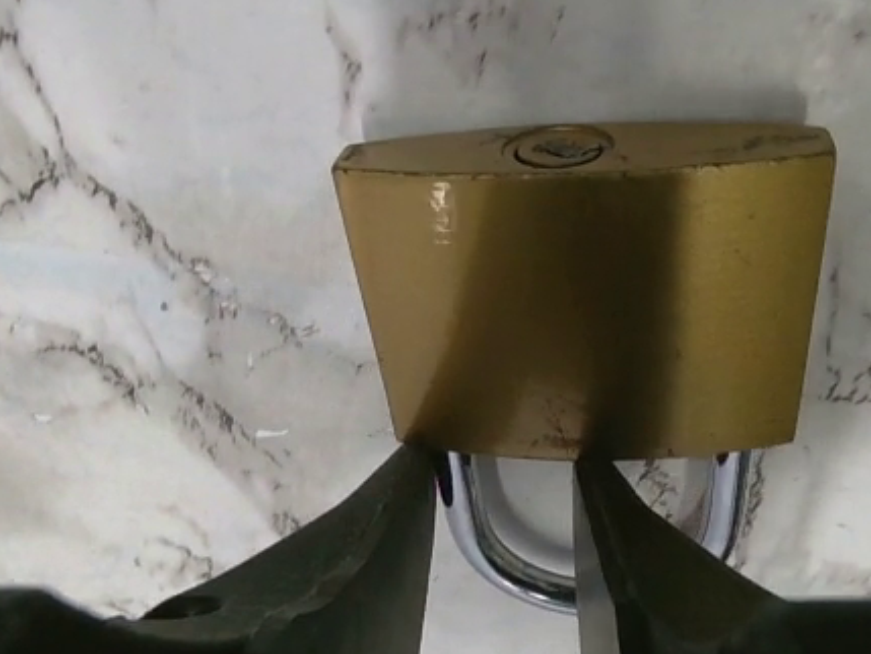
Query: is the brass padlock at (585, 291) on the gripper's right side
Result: yes
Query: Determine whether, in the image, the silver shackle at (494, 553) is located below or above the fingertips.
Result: below
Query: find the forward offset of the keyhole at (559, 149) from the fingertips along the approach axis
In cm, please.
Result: 0.9
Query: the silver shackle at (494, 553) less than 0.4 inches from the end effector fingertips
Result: no
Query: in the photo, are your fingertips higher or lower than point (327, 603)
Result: higher
